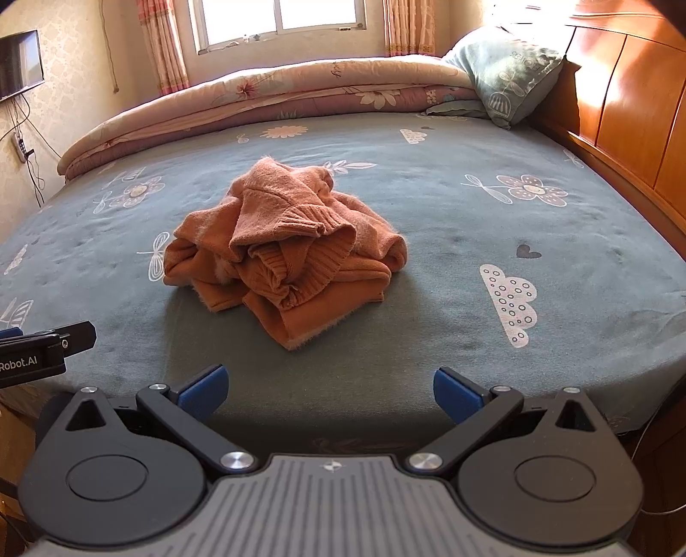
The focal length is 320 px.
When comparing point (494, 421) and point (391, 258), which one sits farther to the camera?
point (391, 258)

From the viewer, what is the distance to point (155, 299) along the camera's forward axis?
397mm

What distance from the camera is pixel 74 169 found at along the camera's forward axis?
3.475ft

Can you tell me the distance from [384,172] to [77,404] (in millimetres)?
636

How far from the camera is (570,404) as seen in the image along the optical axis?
69mm

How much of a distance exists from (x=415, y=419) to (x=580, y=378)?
18.8 cm

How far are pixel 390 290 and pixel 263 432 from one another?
0.696 feet

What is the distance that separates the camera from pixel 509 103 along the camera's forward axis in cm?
79.7

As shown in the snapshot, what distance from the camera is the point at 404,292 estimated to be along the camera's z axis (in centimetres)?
36.6

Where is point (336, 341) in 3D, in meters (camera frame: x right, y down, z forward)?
(0.005, 0.048, 0.326)

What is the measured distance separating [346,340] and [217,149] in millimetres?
801

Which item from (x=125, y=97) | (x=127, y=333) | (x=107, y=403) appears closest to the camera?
(x=107, y=403)

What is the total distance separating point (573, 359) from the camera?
26.8 centimetres

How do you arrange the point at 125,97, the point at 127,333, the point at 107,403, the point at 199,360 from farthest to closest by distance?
the point at 125,97 > the point at 127,333 > the point at 199,360 > the point at 107,403

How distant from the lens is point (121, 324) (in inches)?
14.54

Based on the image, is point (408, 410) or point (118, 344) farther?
point (118, 344)

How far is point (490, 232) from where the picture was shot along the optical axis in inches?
17.30

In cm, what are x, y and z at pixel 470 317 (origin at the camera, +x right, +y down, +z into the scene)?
(15.4, 2.5, 33.2)

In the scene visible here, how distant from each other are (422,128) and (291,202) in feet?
2.417

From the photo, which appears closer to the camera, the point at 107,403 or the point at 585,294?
the point at 107,403

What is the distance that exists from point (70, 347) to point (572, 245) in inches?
23.92

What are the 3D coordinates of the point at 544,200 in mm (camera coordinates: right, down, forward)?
(415, -184, 504)

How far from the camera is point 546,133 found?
805 millimetres
